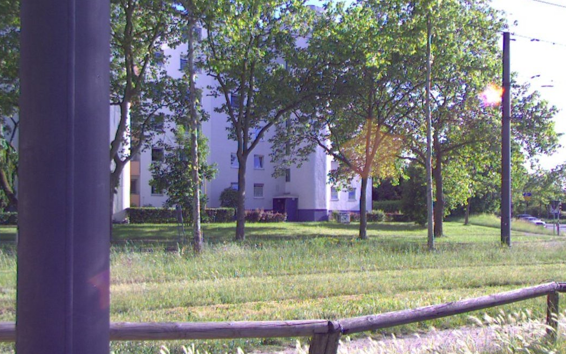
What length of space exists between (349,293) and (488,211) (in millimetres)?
60108

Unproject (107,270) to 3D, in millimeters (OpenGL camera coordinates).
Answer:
(-3635, -1874, -10875)

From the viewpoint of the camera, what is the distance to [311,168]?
2040 inches

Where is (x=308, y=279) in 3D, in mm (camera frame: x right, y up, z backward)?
(456, -1791, -9552)

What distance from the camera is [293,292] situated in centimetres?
873

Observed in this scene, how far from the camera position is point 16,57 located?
180 centimetres

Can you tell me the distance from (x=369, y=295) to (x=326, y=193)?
1969 inches

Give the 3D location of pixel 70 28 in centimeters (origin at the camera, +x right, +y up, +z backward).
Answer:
(-73, 49, -184)

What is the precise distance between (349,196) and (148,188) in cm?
2385

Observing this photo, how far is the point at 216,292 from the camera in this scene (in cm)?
839

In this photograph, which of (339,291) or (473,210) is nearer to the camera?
(339,291)

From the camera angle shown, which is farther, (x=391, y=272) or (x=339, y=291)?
(x=391, y=272)

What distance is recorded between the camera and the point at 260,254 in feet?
42.9

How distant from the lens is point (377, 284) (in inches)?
376

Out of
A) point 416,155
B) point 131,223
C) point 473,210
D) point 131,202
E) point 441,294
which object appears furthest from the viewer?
point 473,210

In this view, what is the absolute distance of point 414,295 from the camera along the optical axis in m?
8.47

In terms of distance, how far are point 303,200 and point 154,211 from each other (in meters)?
15.7

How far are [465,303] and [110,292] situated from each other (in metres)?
5.22

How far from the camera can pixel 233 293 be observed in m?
8.25

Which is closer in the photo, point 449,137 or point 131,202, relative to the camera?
point 449,137

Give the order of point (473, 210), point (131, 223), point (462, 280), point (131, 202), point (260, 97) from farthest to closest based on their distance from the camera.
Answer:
point (473, 210) → point (131, 202) → point (131, 223) → point (260, 97) → point (462, 280)

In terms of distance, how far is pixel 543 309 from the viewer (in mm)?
7647

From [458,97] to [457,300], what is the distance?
24.0 metres
